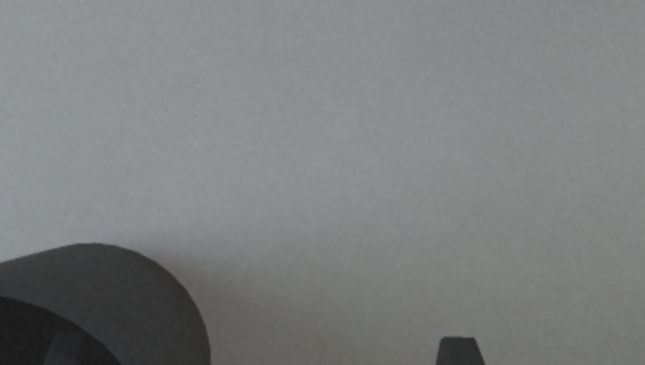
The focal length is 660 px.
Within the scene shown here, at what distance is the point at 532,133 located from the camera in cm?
23.5

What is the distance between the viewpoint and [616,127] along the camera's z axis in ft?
0.781

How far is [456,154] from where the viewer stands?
23.1 centimetres

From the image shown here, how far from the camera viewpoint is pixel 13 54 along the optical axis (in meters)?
0.215

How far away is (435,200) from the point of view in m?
0.230

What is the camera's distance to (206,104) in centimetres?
22.2

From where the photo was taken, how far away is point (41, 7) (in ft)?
0.710

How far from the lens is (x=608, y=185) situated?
23.7 cm
